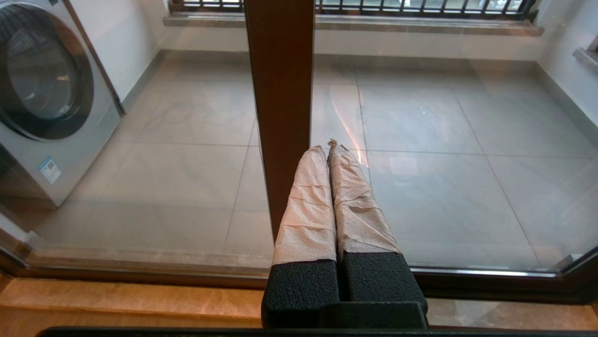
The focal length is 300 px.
Say the depth of point (36,300). Report lengths in cm.
Answer:
94.3 cm
What's the distance to the brown stile at (280,93) from the camera position in cm?
Answer:
40.1 cm
Okay, point (287,25) versus point (178,267): which one's closer to the camera?
Answer:
point (287,25)
What's the distance to point (202,300) from the camera position in cm?
Answer:
91.4 cm
please estimate depth for point (149,284)
Report lengths in cm.
Answer:
95.9 cm
I want to know how far point (194,282) is from the camera. Report lengths in cm.
Answer:
93.1 cm
At what distance from the camera does point (566,286) appear in cm?
Answer:
105.0 cm
What is the Euclidean distance between the brown stile at (280,93) and point (566,286) in cm?
Answer:
124.3 cm
